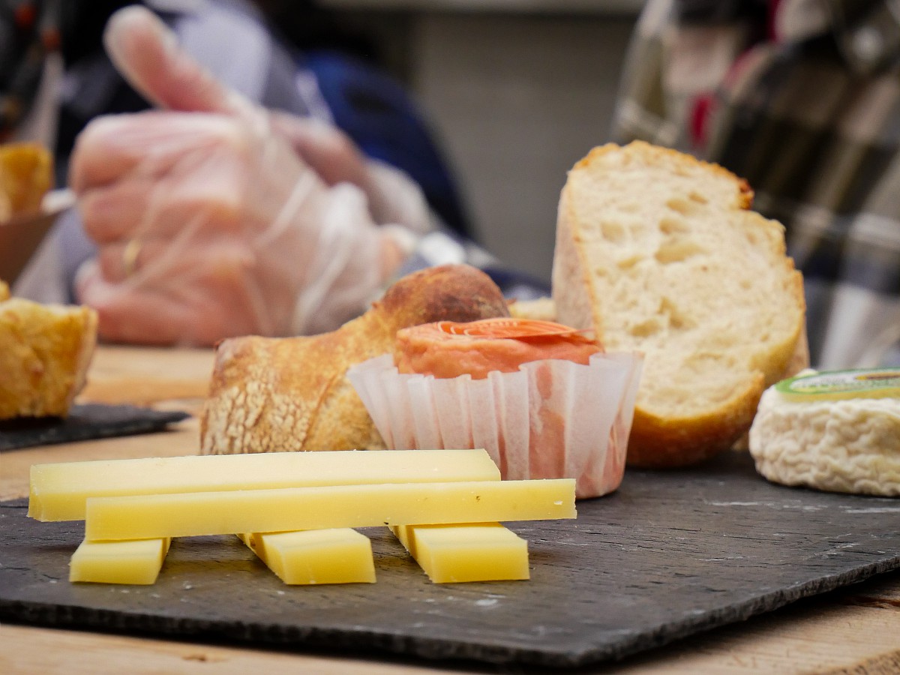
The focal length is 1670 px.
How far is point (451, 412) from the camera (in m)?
0.345
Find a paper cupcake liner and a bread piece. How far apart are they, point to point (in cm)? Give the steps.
Paper cupcake liner: at (514, 415), depth: about 34.5 cm
Bread piece: at (676, 293), depth: about 40.9 cm
Gap across the image: about 5.0 cm
Depth gap = 40.9 - 34.5 = 6.4 cm
Distance = sqrt(gap across the image^2 + depth gap^2) = sqrt(5.0^2 + 6.4^2) = 8.1 cm
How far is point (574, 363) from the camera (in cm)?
34.5
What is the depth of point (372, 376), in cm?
35.2
